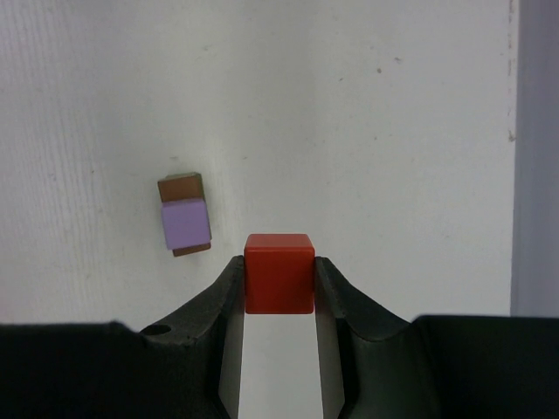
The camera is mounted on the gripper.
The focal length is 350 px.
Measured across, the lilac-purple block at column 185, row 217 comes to 32 mm.
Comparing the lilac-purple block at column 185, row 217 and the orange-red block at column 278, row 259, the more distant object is the lilac-purple block.
